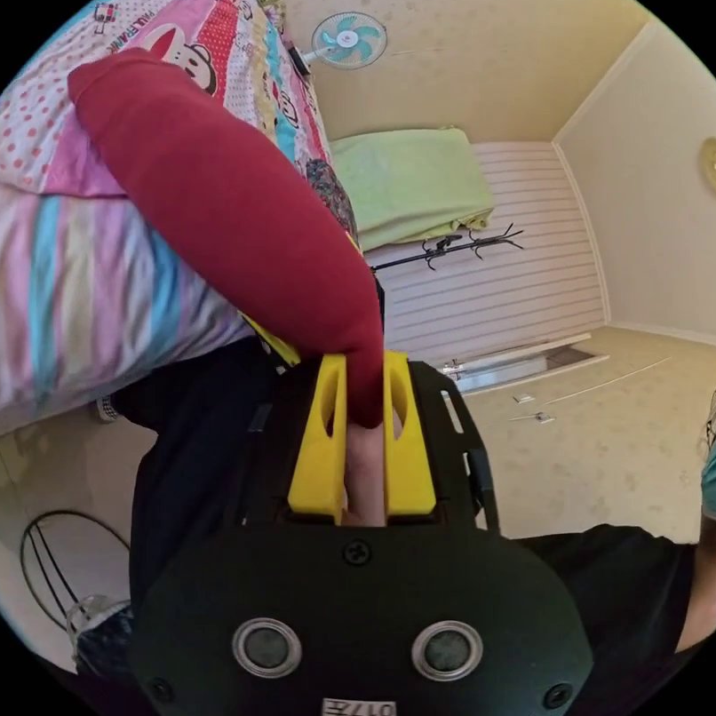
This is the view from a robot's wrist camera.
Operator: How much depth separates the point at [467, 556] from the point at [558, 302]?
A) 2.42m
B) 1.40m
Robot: A)
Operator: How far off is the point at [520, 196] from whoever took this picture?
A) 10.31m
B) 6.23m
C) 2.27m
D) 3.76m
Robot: C)
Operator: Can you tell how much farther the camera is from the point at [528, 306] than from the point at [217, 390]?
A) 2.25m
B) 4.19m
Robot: A)
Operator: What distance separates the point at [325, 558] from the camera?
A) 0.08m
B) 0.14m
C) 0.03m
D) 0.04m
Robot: D)
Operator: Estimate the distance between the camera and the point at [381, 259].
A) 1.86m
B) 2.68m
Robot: B)
